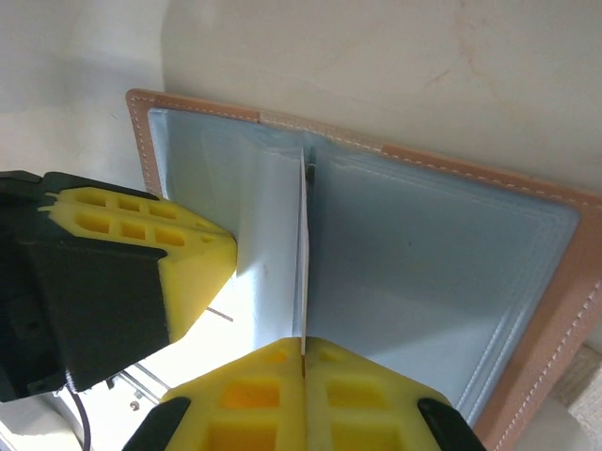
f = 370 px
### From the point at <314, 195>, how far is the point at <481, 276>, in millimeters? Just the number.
53

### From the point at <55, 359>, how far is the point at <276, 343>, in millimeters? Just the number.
81

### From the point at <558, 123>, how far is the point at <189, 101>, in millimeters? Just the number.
110

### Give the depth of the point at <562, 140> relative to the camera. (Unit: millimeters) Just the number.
78

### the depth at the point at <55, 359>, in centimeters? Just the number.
12

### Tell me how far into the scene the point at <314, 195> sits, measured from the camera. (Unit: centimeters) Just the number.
12

